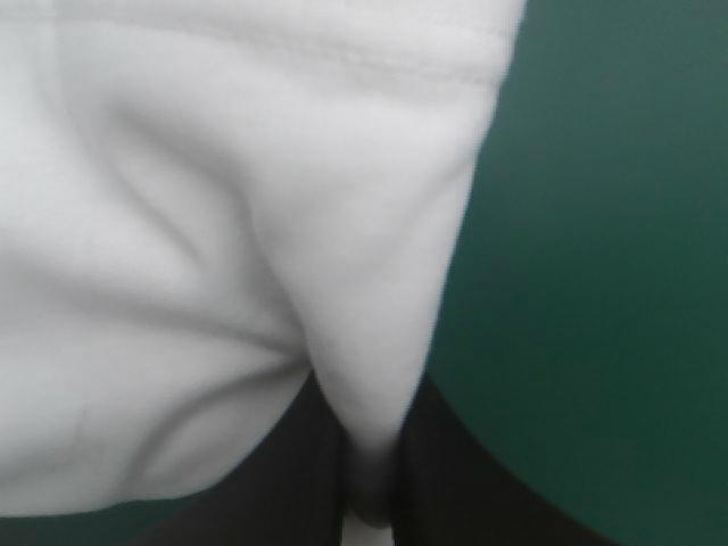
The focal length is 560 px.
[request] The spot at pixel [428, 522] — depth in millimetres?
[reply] 63 mm.
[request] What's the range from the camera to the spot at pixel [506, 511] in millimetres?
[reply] 66 mm.
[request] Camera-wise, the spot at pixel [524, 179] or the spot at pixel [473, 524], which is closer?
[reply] The spot at pixel [473, 524].
